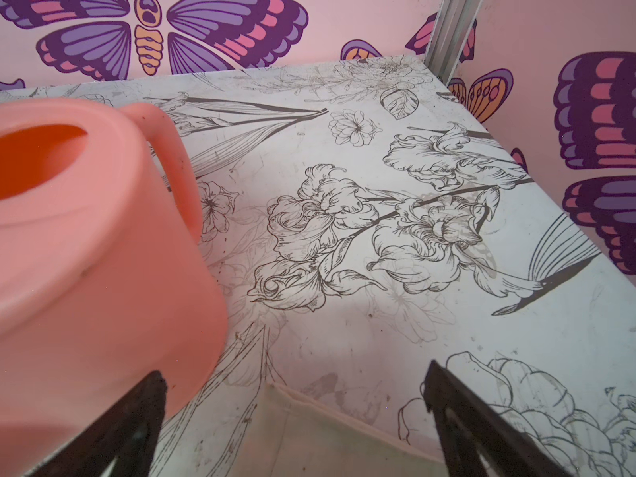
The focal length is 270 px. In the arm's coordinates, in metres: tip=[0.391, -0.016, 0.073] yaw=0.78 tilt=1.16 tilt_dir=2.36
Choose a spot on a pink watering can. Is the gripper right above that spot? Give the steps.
Pink watering can: pixel (73, 297)
Where the gripper would land: (296, 412)
Error right in the image: about -0.051 m
Error up in the image: about 0.010 m
Image right, in the arm's axes = (cos(yaw), sin(yaw)) = (cos(0.78), sin(0.78)) = (0.711, 0.703)
Image up, in the arm's axes = (-sin(yaw), cos(yaw)) = (-0.703, 0.711)
Move = error right * image right + error up * image up = -0.051 * (0.711, 0.703) + 0.010 * (-0.703, 0.711) = (-0.043, -0.029) m
Goal = tip + move = (0.391, -0.016) + (-0.043, -0.029) = (0.348, -0.045) m
Distance to move = sqrt((-0.043)^2 + (-0.029)^2) = 0.052 m
Lined up (within 0.02 m)? 0.052 >= 0.02, so no
